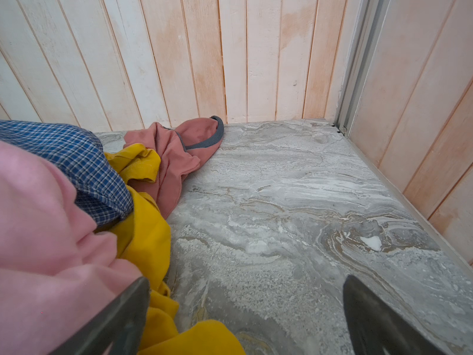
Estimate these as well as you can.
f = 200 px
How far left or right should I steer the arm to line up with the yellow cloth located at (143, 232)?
left 9.4cm

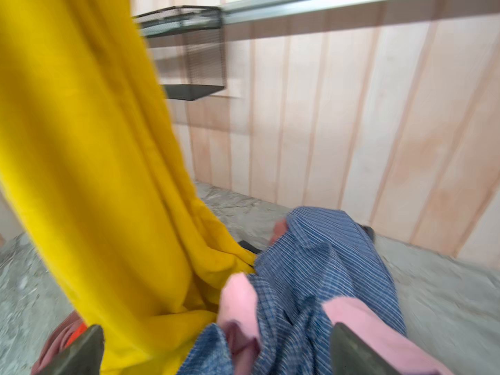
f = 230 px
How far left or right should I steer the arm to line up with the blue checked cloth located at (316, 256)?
right 15.6cm

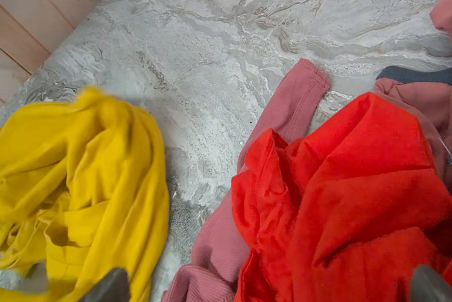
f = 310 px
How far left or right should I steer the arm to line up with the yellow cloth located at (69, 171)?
left 19.1cm

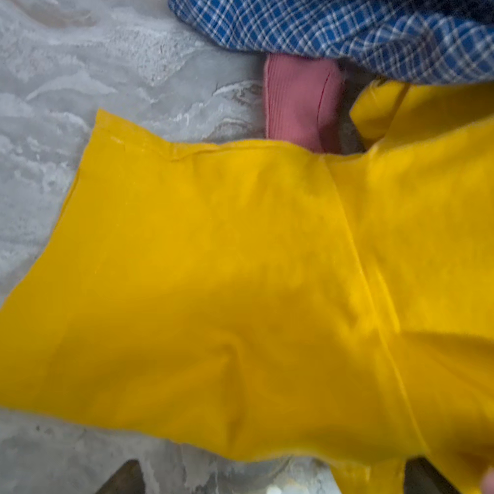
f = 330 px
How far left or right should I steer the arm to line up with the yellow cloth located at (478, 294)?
right 5.5cm

